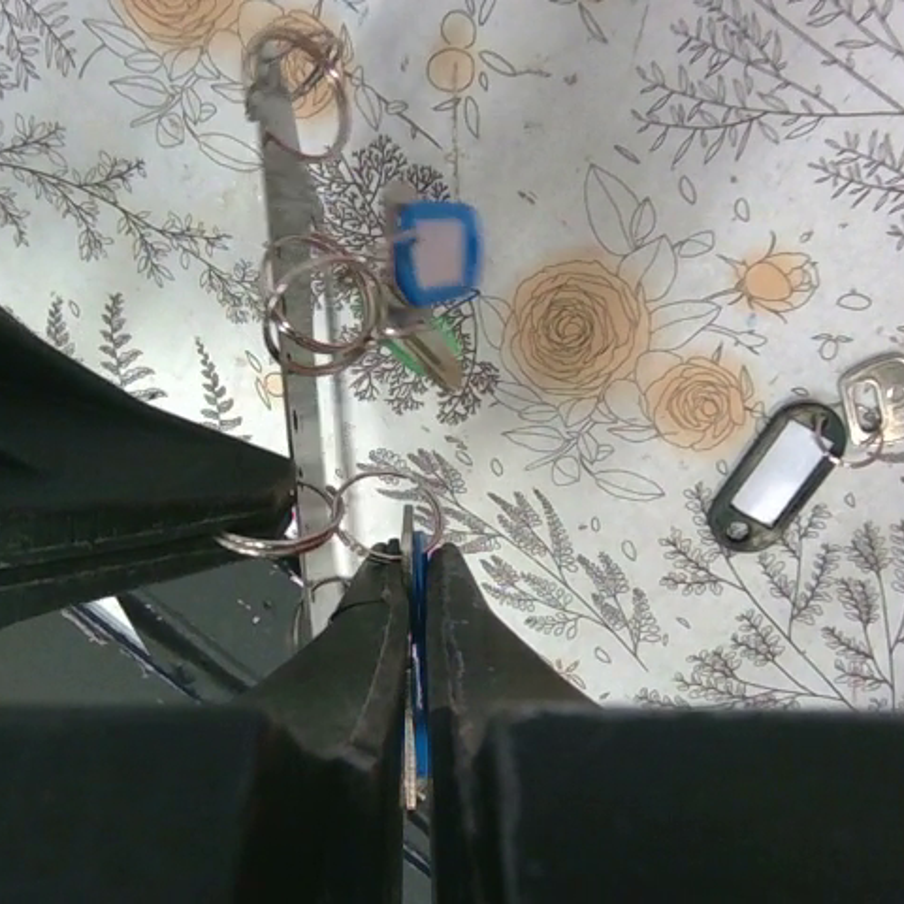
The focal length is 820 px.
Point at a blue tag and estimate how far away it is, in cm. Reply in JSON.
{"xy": [441, 234], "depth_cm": 22.6}
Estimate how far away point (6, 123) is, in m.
0.240
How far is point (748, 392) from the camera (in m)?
0.231
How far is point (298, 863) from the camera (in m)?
0.042
